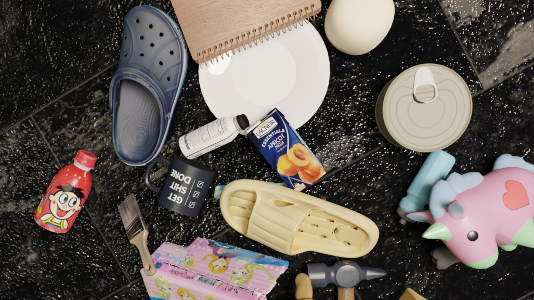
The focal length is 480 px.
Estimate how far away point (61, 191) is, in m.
0.754
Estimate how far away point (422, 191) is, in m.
0.738
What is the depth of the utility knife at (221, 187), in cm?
79.0
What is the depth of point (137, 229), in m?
0.769
